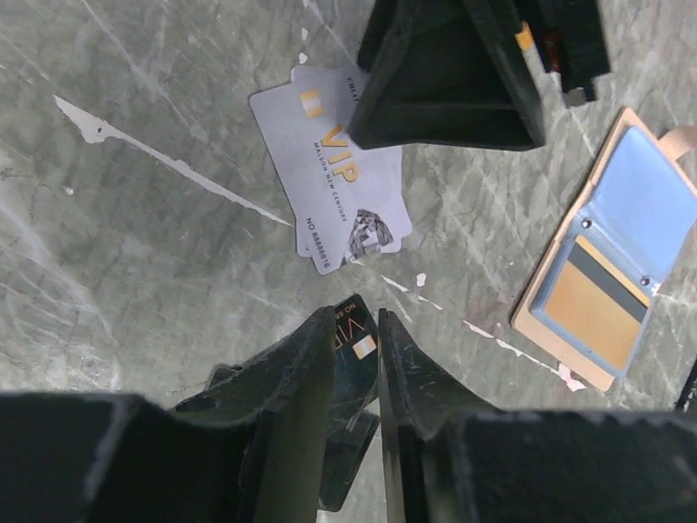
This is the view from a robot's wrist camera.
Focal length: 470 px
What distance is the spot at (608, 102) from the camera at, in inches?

Somewhere near 11.2 in.

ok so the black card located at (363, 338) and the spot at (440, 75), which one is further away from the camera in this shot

The black card located at (363, 338), I'd say.

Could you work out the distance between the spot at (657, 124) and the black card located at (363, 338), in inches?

approx 9.8 in

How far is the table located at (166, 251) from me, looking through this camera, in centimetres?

Looks like 20.1 cm.

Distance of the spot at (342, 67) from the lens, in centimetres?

21.9 cm, roughly.

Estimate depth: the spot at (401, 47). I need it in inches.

Roughly 5.8 in from the viewpoint.

